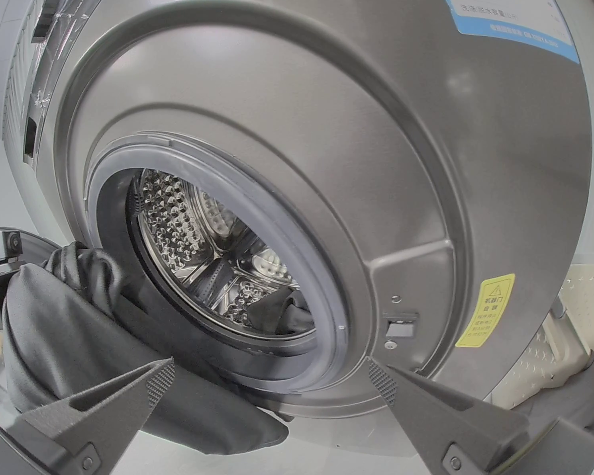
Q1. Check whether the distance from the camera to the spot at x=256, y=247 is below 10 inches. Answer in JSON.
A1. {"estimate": false}

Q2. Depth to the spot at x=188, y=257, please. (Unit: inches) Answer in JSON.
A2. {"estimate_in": 19.2}

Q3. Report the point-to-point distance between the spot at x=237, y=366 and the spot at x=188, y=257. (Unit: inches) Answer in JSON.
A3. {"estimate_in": 12.8}

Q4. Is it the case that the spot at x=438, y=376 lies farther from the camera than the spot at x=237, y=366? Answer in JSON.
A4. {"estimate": false}

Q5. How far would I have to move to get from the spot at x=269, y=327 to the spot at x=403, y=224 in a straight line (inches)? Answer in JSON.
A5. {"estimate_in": 12.7}

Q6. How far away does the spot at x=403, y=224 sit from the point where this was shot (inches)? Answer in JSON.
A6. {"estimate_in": 3.5}

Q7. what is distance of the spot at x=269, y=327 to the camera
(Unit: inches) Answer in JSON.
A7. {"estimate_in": 13.7}

